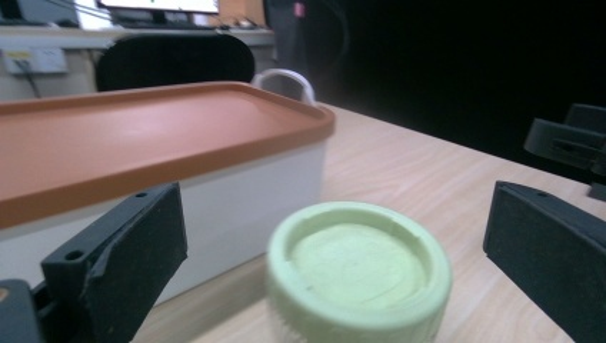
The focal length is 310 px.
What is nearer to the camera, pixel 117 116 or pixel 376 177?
pixel 117 116

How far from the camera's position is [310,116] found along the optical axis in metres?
0.255

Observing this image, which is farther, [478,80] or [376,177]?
[478,80]

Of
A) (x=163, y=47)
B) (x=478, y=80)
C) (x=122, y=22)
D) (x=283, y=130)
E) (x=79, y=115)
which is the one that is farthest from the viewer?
(x=122, y=22)

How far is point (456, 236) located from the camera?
268mm

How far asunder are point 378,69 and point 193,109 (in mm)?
1254

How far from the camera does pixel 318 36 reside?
1.457 m

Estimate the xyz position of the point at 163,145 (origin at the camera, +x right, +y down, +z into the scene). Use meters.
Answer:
(-0.087, -0.017, 0.192)

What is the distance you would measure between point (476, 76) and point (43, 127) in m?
1.168

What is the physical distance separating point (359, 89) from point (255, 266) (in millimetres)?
1364

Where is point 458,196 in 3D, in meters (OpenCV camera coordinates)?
(0.166, 0.027, 0.332)

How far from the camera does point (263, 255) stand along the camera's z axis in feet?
0.784

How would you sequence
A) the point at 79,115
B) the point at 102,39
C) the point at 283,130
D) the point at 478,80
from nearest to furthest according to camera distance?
the point at 283,130
the point at 79,115
the point at 478,80
the point at 102,39

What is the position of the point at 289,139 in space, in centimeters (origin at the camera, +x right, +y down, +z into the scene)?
(-0.9, -2.1, 20.0)

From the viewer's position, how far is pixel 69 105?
25.6 centimetres

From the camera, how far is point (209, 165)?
167 millimetres

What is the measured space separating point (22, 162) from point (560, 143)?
1.072 feet

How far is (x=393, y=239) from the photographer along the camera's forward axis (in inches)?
6.17

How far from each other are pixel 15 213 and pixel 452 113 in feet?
4.046

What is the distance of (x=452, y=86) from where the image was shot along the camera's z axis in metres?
1.121

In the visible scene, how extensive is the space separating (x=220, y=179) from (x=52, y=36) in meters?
1.385

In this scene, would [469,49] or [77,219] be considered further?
[469,49]

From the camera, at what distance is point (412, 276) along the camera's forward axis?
13.5cm
